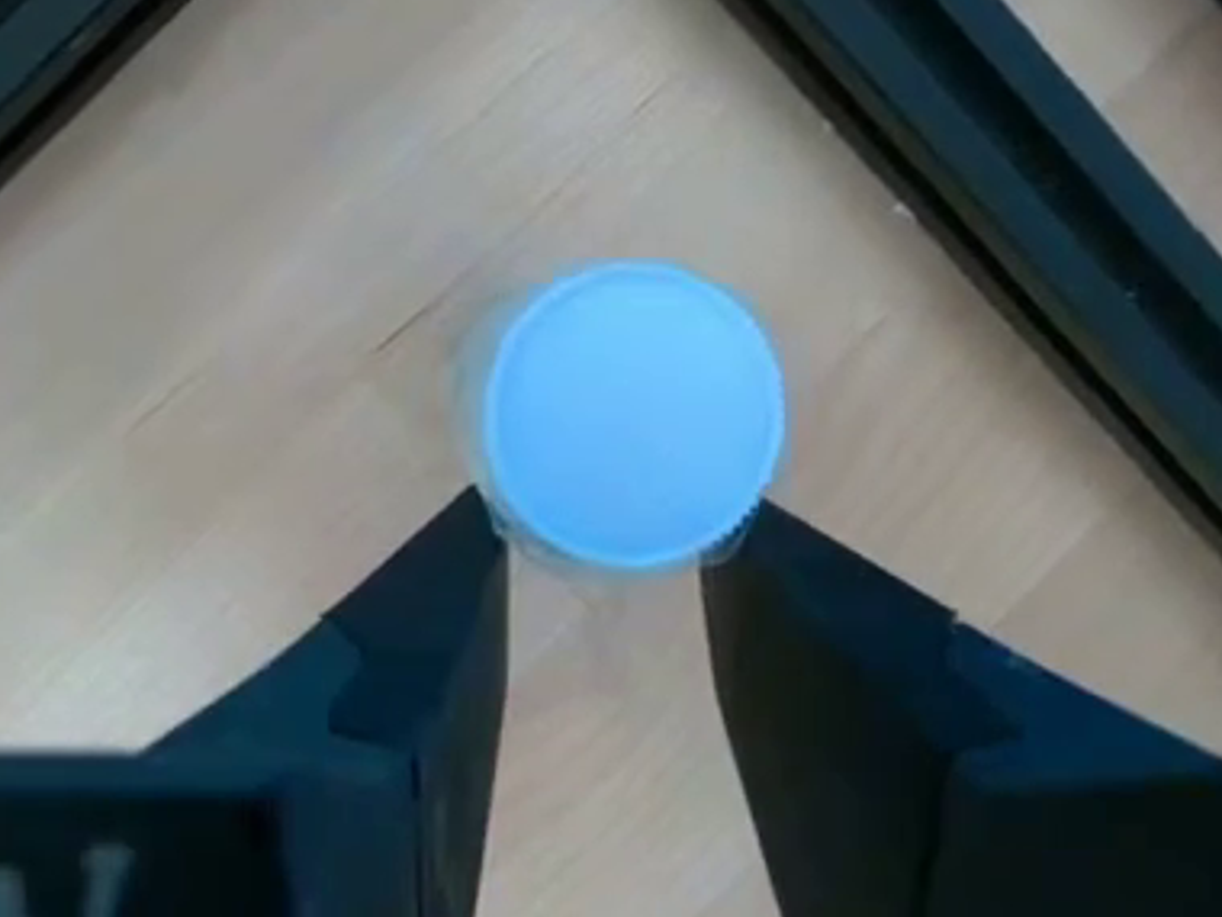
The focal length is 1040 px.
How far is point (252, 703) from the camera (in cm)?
6.1
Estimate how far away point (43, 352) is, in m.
0.142
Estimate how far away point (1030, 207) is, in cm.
12.9
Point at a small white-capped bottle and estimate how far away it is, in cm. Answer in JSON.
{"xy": [631, 413], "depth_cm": 8.4}
